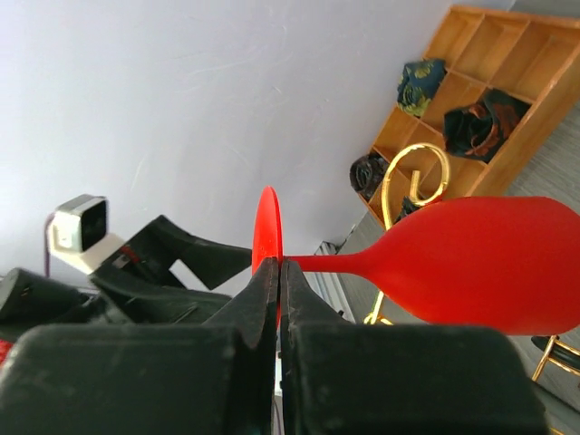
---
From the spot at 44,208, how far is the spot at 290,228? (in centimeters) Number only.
49.2
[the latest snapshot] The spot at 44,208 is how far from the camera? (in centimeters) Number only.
67.3
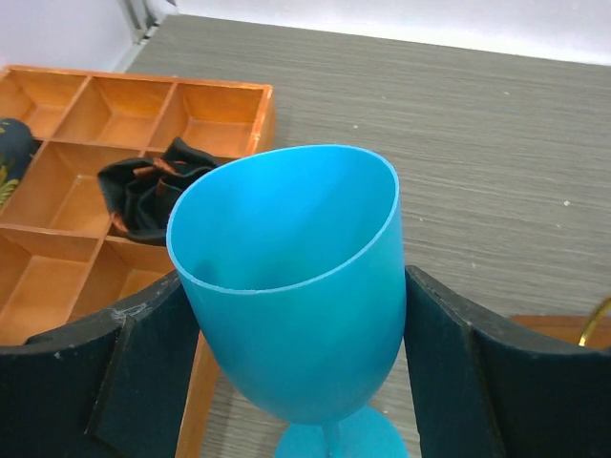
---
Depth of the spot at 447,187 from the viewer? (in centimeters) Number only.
33.4
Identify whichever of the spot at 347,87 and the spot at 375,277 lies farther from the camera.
spot at 347,87
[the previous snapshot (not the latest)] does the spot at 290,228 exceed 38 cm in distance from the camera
Yes.
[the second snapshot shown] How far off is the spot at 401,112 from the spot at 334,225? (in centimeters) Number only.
27.2
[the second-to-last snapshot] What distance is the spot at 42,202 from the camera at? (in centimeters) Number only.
66.4
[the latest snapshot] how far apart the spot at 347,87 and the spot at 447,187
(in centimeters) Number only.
16.0
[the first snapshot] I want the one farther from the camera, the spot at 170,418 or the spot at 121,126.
spot at 121,126
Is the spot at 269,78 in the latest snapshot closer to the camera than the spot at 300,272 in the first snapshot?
No.
